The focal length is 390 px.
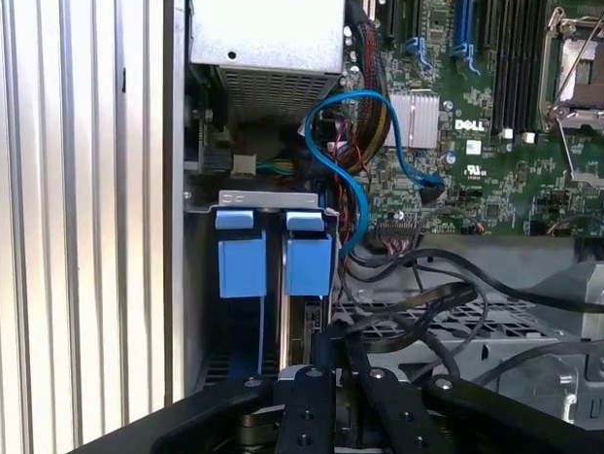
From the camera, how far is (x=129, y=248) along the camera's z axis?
1.024 ft

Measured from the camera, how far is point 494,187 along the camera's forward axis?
33.1cm

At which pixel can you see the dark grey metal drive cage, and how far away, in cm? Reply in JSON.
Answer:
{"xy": [257, 198], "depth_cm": 17.1}

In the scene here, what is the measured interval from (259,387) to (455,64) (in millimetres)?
306

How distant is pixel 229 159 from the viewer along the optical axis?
0.18 m

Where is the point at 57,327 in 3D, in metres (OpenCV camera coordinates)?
(-0.198, 0.081, 0.309)

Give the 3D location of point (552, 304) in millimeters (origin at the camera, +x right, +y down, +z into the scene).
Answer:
(185, 57, 280)

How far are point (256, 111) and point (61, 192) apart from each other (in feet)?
0.57

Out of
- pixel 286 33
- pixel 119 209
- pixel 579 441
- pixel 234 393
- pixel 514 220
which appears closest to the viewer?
pixel 579 441

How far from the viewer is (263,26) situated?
156 mm

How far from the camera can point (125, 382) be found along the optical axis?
321mm

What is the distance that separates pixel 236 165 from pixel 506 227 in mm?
252

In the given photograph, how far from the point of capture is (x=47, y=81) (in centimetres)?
29.1

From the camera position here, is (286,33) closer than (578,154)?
Yes

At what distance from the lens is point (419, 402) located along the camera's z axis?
9.4cm

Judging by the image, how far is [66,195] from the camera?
11.85 inches

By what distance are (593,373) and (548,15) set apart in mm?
286

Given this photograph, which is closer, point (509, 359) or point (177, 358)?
point (177, 358)
